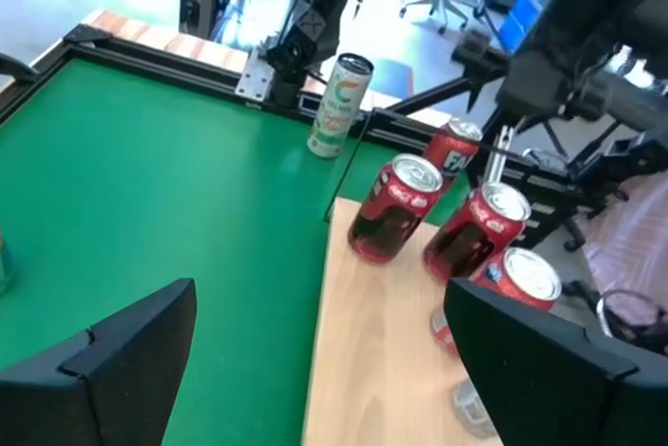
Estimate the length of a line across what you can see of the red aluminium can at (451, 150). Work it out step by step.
Actual size: about 6.5 cm
Opposite edges: (434, 136), (467, 163)
Size in pixels = sqrt((467 - 434)^2 + (163 - 136)^2) = 43 px
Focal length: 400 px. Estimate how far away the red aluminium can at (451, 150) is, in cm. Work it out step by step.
Distance from the camera = focal length * actual size / size in pixels = 400 * 6.5 / 43 = 60.5 cm
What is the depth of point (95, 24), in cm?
75.6
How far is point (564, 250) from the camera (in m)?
2.084
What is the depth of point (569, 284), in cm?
190.6
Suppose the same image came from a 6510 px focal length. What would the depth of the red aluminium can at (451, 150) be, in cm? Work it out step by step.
Distance from the camera = focal length * actual size / size in pixels = 6510 * 6.5 / 43 = 984.1 cm
